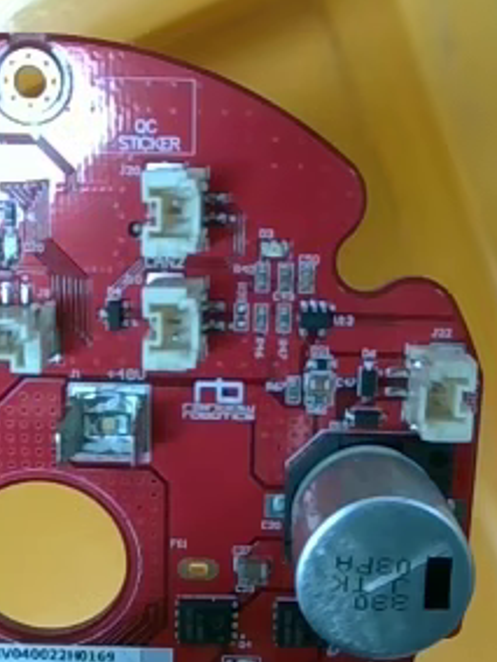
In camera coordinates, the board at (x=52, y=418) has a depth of 4 inches.
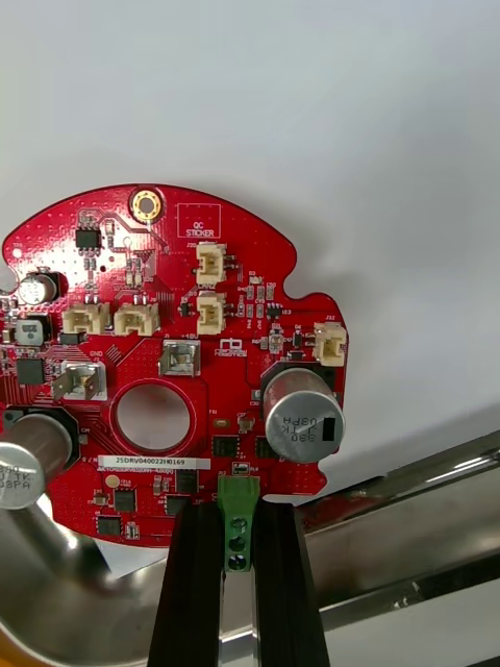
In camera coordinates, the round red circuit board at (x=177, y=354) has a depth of 4 inches.
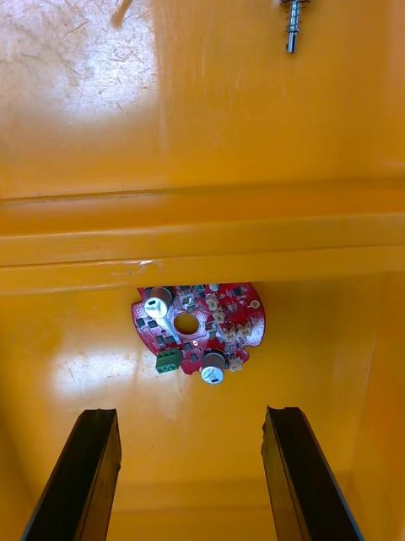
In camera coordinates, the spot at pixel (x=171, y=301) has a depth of 9 inches.
